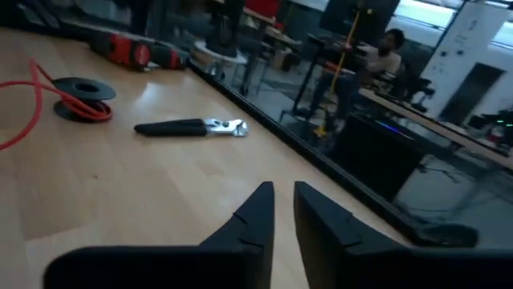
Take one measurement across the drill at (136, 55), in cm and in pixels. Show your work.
Physical size ≈ 5.8 cm
Edge pixels: (134, 68), (140, 40)
Size in the image = √((140 - 134)² + (68 - 40)²) = 29 px
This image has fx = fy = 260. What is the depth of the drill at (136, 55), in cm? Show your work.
Depth = focal length × physical size / size in the image = 260 × 5.8 / 29 = 52.0 cm
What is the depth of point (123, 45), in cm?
52.0
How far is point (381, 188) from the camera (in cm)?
197.7
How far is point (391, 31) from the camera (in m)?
2.863
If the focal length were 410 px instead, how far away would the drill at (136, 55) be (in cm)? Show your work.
Depth = focal length × physical size / size in the image = 410 × 5.8 / 29 = 82.0 cm
